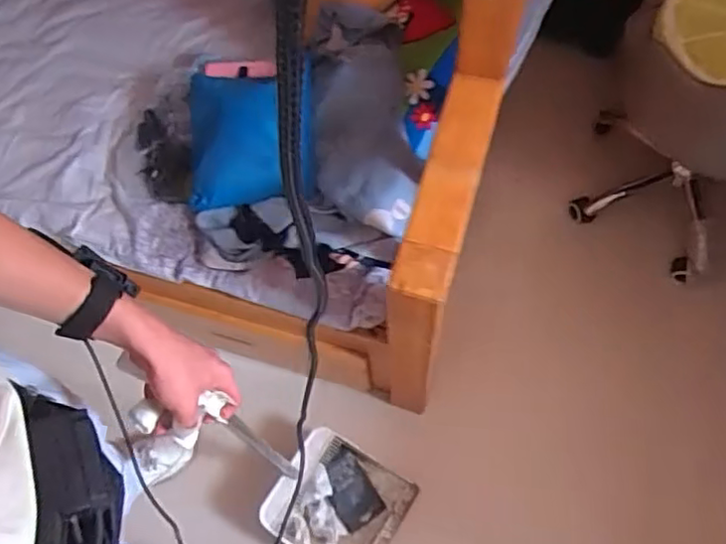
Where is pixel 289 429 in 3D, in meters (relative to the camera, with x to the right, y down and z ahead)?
(-0.155, 0.332, 1.360)

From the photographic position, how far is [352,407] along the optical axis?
5.503 feet

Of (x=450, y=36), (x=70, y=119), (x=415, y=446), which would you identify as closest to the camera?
(x=450, y=36)

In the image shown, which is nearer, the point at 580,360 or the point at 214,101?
the point at 214,101

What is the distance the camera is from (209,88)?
46.64 inches

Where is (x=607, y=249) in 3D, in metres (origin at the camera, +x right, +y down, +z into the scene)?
(0.591, -0.054, 1.559)

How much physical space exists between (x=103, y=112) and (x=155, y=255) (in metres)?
0.347

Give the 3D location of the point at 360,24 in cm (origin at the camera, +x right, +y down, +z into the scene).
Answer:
(-0.5, -44.6, 116.1)

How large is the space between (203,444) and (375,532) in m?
0.422

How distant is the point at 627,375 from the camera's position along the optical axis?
1581 mm

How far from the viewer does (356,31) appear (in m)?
1.148

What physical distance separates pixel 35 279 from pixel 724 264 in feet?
4.765

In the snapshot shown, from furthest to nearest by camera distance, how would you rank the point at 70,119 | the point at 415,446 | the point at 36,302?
the point at 415,446 > the point at 70,119 > the point at 36,302

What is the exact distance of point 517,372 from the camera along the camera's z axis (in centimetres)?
168.1

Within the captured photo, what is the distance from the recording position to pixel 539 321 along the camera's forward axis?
5.420 feet

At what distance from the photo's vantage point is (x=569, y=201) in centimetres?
161.5

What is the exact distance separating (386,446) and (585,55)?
3.813ft

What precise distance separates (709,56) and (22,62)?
54.24 inches

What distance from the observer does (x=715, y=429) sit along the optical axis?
1501 millimetres

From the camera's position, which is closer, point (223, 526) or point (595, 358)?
point (223, 526)

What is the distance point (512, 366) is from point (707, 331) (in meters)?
0.463

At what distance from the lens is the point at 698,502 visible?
146.5 cm

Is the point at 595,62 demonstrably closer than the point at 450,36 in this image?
No
